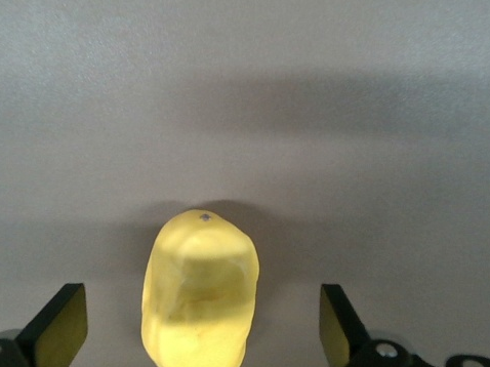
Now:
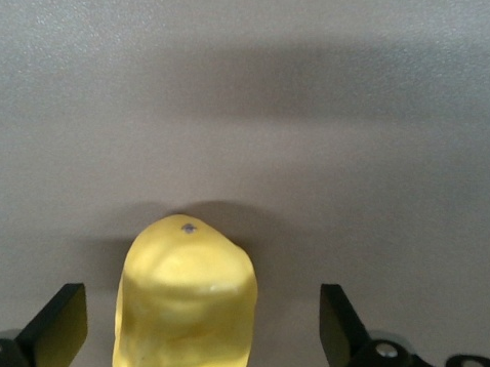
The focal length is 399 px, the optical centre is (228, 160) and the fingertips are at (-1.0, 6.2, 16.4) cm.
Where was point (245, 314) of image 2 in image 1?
[250, 283]
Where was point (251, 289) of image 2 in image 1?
[254, 267]
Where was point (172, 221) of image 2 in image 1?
[192, 213]
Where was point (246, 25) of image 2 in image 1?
[251, 59]
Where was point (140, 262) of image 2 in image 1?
[168, 242]
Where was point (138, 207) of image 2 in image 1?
[161, 205]
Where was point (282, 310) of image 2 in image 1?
[280, 290]
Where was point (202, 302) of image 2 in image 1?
[216, 273]
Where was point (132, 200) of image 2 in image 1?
[156, 199]
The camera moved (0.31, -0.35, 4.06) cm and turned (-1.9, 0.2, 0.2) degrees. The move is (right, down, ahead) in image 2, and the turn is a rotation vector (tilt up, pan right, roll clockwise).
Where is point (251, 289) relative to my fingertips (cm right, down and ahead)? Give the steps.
Match in image 1: (254, 267)
Lens distortion: small
Corrected for the turn = (254, 267) rotated by (1.9, -0.2, -0.2) degrees = (253, 253)
Shift in y = 253 - 289 = -36 px
Pixels from centre = 253 - 160 = 93 px
Depth = (focal length · move down - pixels from centre · move ahead) / shift = (399 · (-0.35) - 93 · 4.06) / (-36) = (-139.65 - 377.58) / (-36) = -517.23 / (-36) = 14.4 cm
Right of the camera = (x - centre x) · depth / focal length = (251 - 228) · 14.4 / 399 = 0.8 cm
Down from the camera = (y - centre y) · depth / focal length = (289 - 160) · 14.4 / 399 = 4.7 cm
Offset = (right, down, depth) - fingertips = (0.8, 4.7, 14.4) - (-1.0, 6.2, 16.4) = (1.8, -1.5, -2.0) cm
Would closing now pinch that exact spot? maybe
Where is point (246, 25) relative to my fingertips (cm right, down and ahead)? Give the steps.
Match in image 1: (251, 59)
Lens distortion: small
Corrected for the turn = (251, 59) rotated by (1.9, -0.2, -0.2) degrees = (249, 45)
Shift in y = 45 - 25 = 20 px
Pixels from centre = 45 - 160 = -115 px
Depth = (focal length · move down - pixels from centre · move ahead) / shift = (399 · (-0.35) - (-115) · 4.06) / 20 = (-139.65 - (-466.9)) / 20 = 327.25 / 20 = 16.4 cm
Right of the camera = (x - centre x) · depth / focal length = (246 - 228) · 16.4 / 399 = 0.7 cm
Down from the camera = (y - centre y) · depth / focal length = (25 - 160) · 16.4 / 399 = -5.5 cm
Offset = (right, down, depth) - fingertips = (0.7, -5.5, 16.4) - (-1.0, 6.2, 16.4) = (1.7, -11.7, 0.0) cm
Would closing now pinch that exact spot? no
